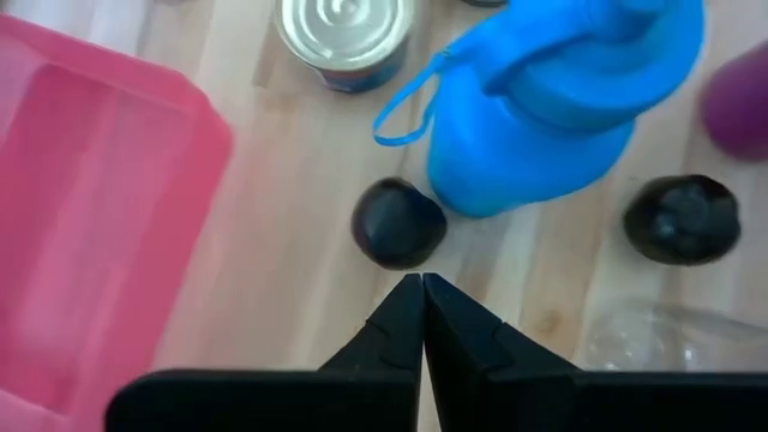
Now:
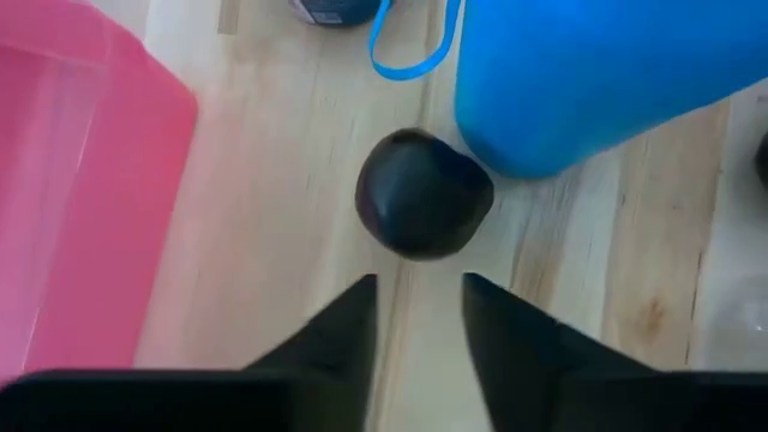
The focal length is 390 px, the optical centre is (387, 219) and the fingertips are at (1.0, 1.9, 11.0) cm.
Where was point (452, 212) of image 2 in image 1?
[417, 239]
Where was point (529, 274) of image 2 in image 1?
[470, 284]
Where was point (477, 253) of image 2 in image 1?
[433, 267]
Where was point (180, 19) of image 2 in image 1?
[225, 71]
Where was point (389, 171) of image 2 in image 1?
[378, 206]
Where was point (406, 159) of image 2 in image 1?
[390, 199]
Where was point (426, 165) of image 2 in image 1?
[403, 204]
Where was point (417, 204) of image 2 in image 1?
[394, 232]
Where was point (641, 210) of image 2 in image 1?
[549, 247]
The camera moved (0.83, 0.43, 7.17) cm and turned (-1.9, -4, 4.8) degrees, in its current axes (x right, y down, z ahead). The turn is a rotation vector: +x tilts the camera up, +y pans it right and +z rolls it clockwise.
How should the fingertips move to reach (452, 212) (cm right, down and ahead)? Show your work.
Same point in image 1: (417, 239)
Lens distortion: small
Corrected for the turn = (417, 239) rotated by (1.9, 4, -4.8) degrees = (446, 222)
Disparity in y = 222 - 212 = 10 px
Pixels from centre = 222 - 219 = 3 px
Depth = (focal length * move down - pixels from centre * move ahead) / disparity = (390 * 0.43 - 3 * 7.17) / 10 = (167.7 - 21.51) / 10 = 146.19 / 10 = 14.6 cm
Right of the camera = (x - centre x) * depth / focal length = (452 - 387) * 14.6 / 390 = 2.4 cm
Down from the camera = (y - centre y) * depth / focal length = (212 - 219) * 14.6 / 390 = -0.3 cm
Offset = (right, down, depth) - fingertips = (2.4, -0.3, 14.6) - (1.0, 1.9, 11.0) = (1.4, -2.2, 3.6) cm
Between the fingers? no
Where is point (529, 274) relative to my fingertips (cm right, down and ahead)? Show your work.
Same point in image 1: (470, 284)
Lens distortion: small
Corrected for the turn = (470, 284) rotated by (1.9, 4, -4.8) degrees = (503, 263)
Disparity in x = 503 - 529 = -26 px
Pixels from centre = 503 - 387 = 116 px
Depth = (focal length * move right - pixels from centre * move ahead) / disparity = (390 * 0.83 - 116 * 7.17) / (-26) = (323.7 - 831.72) / (-26) = -508.02 / (-26) = 19.5 cm
Right of the camera = (x - centre x) * depth / focal length = (529 - 387) * 19.5 / 390 = 7.1 cm
Down from the camera = (y - centre y) * depth / focal length = (274 - 219) * 19.5 / 390 = 2.8 cm
Offset = (right, down, depth) - fingertips = (7.1, 2.8, 19.5) - (1.0, 1.9, 11.0) = (6.1, 0.9, 8.5) cm
Between the fingers? no
